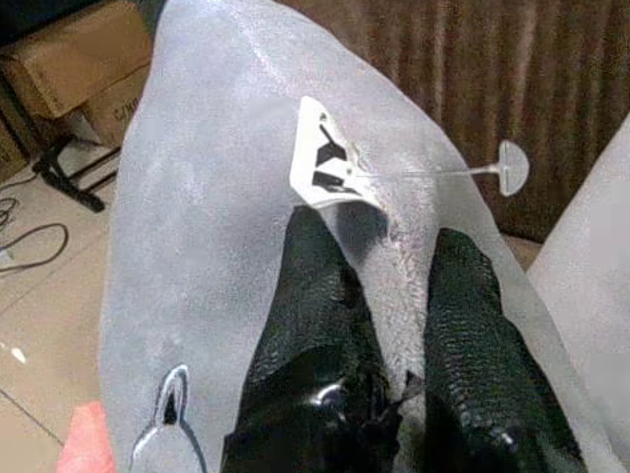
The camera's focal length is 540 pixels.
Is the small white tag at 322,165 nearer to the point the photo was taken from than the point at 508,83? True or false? true
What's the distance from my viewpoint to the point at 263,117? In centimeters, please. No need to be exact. 13 cm
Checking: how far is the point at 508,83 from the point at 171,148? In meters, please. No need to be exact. 0.54 m
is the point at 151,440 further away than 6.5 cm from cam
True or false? true
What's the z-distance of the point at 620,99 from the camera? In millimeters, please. 555 mm
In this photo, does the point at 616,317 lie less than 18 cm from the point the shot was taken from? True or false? false
